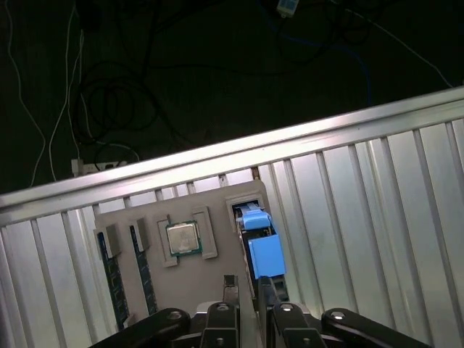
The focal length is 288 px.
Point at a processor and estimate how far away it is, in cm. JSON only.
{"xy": [182, 238], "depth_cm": 32.6}
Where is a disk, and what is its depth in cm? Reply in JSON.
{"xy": [264, 250], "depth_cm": 19.0}
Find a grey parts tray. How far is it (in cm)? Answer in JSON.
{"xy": [204, 278], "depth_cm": 33.8}
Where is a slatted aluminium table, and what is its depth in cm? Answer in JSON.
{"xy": [362, 218], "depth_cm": 34.4}
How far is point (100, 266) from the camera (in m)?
0.35
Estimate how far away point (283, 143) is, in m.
0.35
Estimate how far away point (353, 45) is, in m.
1.17
